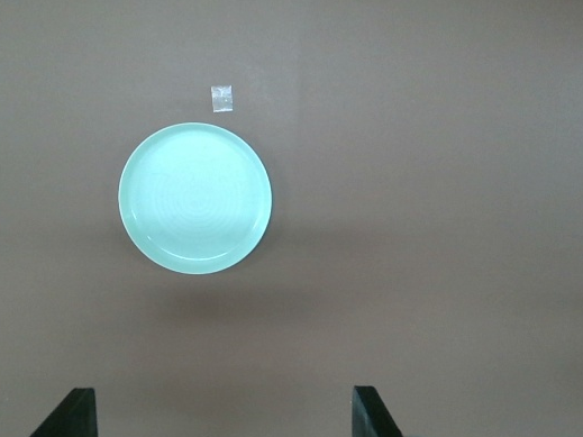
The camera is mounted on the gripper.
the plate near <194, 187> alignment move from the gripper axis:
Left 61 mm, up 84 mm.
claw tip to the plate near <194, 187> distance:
398 mm.
